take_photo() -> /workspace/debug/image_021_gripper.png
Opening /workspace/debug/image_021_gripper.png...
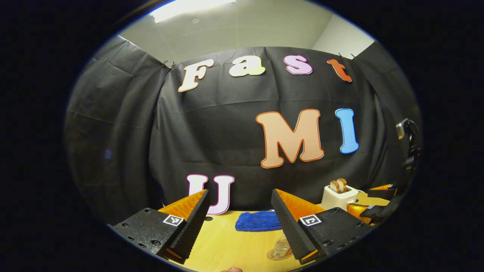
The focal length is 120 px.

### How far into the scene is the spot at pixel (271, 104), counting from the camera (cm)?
60.3 centimetres

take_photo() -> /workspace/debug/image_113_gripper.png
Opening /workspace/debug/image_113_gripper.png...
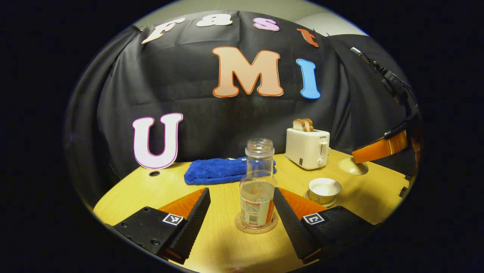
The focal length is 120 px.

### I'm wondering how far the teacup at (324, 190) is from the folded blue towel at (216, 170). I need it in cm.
32.9 centimetres

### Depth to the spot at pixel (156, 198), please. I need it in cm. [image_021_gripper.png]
63.2 centimetres

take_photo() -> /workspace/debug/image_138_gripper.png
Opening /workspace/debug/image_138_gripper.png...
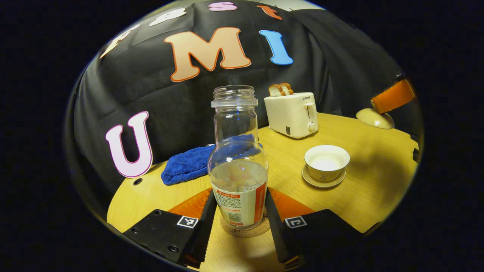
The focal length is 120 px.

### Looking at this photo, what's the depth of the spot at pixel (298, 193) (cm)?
16.8 centimetres

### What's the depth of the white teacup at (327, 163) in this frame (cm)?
17.4 centimetres

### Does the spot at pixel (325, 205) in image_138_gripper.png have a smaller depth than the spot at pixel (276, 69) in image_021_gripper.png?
yes

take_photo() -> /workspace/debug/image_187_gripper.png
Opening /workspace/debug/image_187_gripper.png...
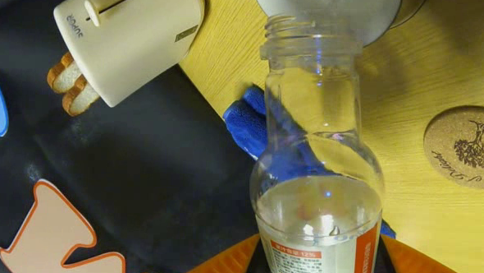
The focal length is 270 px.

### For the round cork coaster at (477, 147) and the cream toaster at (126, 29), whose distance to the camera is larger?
the cream toaster

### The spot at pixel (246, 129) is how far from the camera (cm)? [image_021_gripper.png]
60.3 centimetres

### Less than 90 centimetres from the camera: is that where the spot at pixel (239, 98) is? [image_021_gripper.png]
yes

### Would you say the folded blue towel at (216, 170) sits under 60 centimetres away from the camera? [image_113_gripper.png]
yes

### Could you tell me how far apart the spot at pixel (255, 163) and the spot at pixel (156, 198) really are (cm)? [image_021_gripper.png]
80.5 centimetres

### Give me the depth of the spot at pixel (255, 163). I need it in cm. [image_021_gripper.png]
58.1 centimetres

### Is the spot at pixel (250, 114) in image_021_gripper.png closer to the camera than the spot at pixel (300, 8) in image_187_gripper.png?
no

